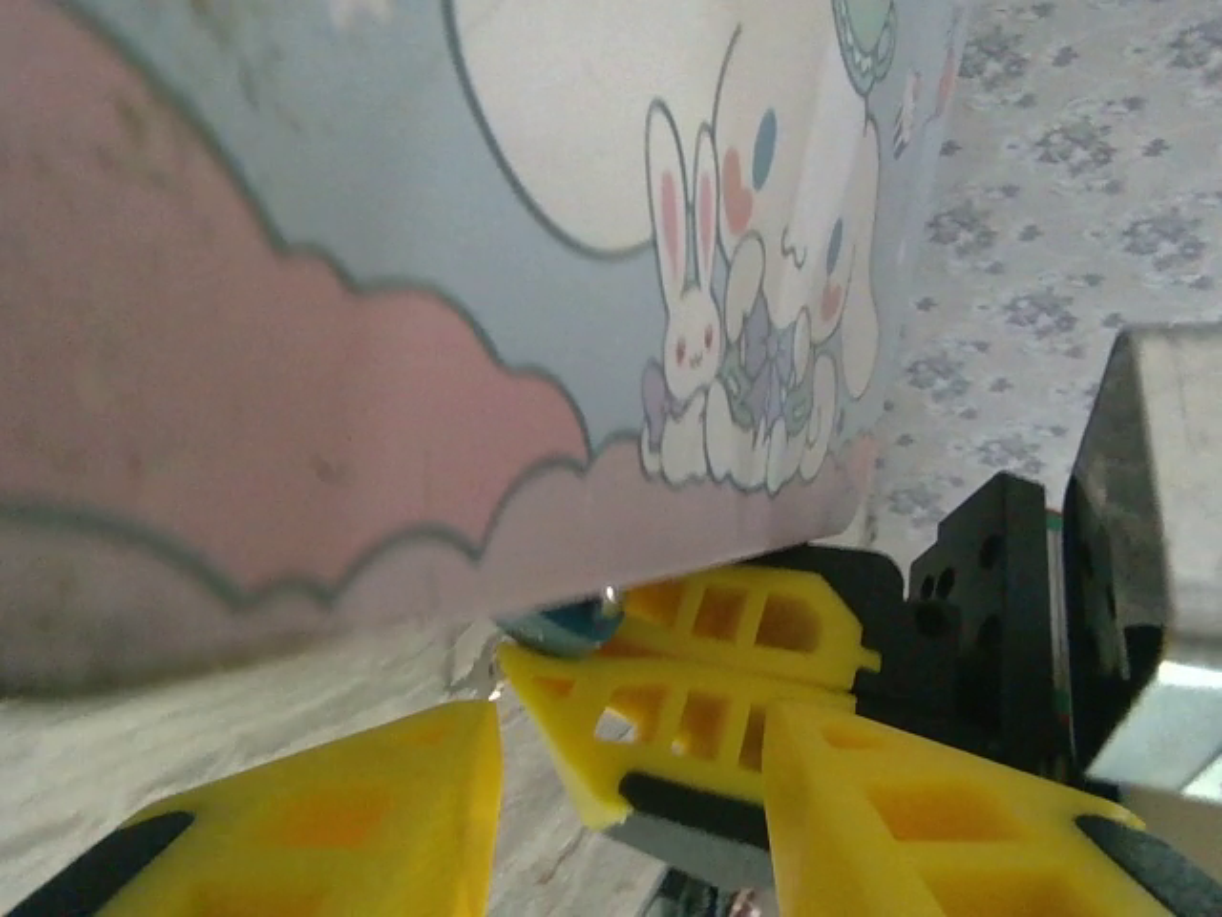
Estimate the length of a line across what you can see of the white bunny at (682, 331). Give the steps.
Real span ≈ 3.4 cm
Endpoints: (681, 482), (685, 171)
Span in the image = √((685 − 681)² + (482 − 171)²) = 311 px
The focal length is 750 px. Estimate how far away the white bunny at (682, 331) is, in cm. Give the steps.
Distance from the camera = focal length × real span ÷ span in the image = 750 × 3.4 ÷ 311 = 8.2 cm
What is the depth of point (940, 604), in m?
0.130
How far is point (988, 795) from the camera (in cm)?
6.8
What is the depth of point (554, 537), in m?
0.070
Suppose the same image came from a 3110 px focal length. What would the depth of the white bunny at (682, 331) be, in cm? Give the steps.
Distance from the camera = focal length × real span ÷ span in the image = 3110 × 3.4 ÷ 311 = 34.0 cm
